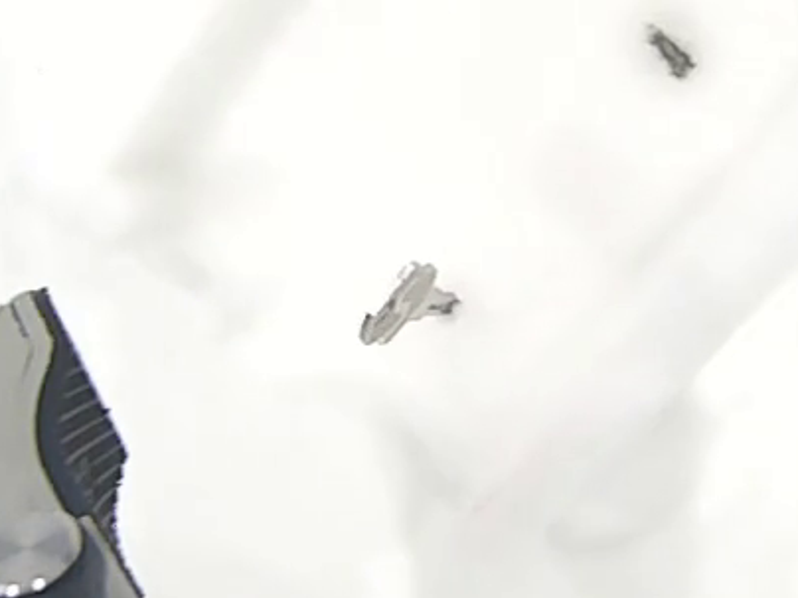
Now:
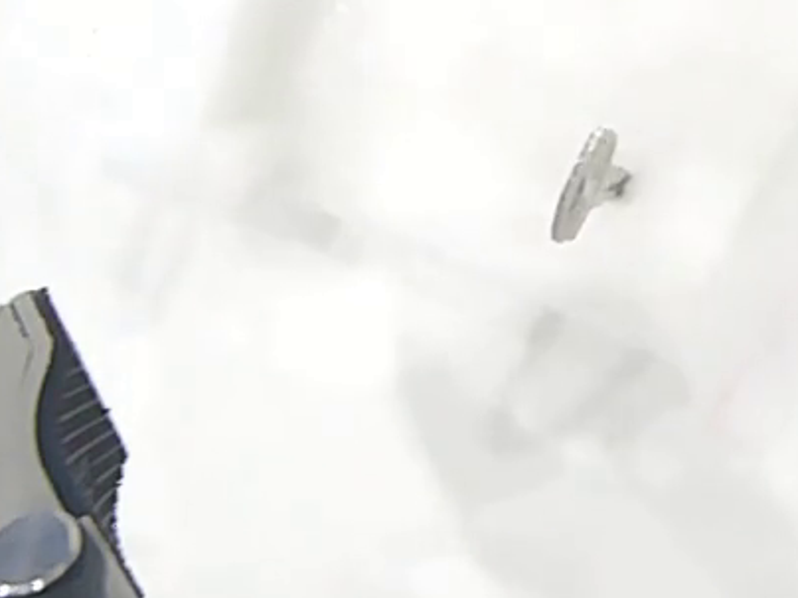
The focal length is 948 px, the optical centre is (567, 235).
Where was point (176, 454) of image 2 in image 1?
hidden
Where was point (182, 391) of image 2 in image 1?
hidden
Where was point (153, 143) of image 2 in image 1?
[66, 165]
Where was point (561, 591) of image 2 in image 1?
out of view
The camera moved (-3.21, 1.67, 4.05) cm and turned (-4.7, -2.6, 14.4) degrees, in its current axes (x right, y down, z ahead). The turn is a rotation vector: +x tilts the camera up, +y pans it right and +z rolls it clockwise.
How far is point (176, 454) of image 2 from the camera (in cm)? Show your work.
In image 1: hidden, so can't triangulate
Estimated depth ~ 28.1 cm
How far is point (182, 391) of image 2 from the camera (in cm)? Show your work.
In image 1: hidden, so can't triangulate
Estimated depth ~ 27.4 cm
